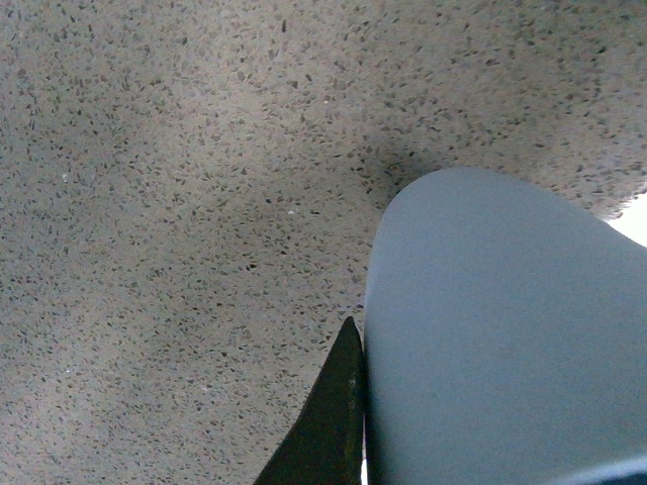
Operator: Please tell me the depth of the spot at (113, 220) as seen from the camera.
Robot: 194 mm
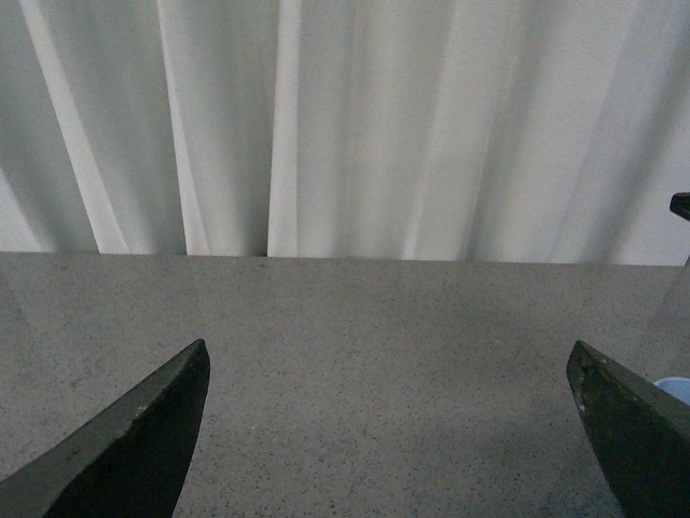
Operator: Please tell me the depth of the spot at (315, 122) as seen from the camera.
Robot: 538 mm
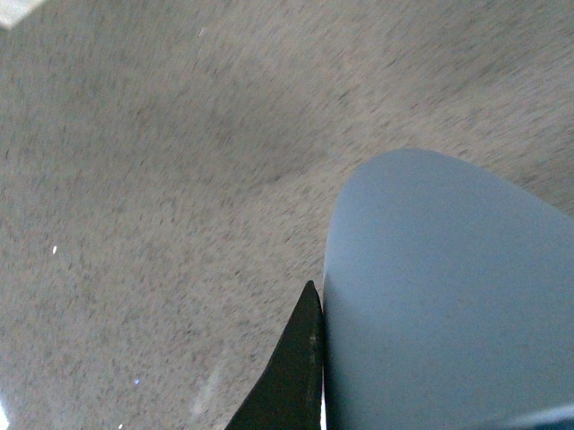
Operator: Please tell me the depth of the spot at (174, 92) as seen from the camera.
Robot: 295 mm
